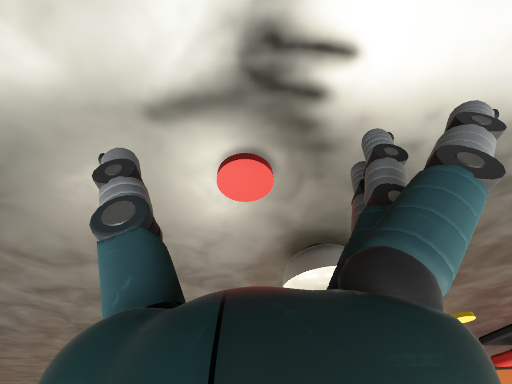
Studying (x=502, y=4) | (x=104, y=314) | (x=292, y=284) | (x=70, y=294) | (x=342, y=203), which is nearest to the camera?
(x=104, y=314)

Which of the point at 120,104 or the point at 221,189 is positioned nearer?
the point at 120,104

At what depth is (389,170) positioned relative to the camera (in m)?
0.10

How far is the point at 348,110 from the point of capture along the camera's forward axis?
0.578 feet

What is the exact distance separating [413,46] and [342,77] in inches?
1.76

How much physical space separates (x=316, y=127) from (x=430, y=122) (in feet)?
0.30

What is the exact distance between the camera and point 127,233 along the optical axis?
0.09 meters

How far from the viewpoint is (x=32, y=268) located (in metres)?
0.32

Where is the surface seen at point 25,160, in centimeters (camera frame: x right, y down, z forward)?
(-19.7, -2.7, 19.8)

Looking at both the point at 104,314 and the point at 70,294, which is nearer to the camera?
the point at 104,314

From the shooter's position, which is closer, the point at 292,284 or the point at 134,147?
the point at 134,147

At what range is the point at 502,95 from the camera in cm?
17.2

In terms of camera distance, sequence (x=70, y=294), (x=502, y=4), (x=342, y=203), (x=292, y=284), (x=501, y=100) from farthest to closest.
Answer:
(x=70, y=294) > (x=292, y=284) > (x=342, y=203) > (x=501, y=100) > (x=502, y=4)

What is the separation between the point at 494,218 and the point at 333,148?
0.788 feet

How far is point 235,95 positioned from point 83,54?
9.7 cm

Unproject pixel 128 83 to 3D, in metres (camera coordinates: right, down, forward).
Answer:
(-0.087, -0.074, 0.158)

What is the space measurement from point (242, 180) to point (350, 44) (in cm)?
12.6

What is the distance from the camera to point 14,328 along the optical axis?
1.612 ft

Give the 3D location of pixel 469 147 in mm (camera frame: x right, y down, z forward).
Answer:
(68, -14, 74)

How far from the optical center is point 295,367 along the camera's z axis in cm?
2.8

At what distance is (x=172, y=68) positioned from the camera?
0.15 m

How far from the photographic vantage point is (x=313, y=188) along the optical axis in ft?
0.76

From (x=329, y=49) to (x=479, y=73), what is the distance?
10.9cm
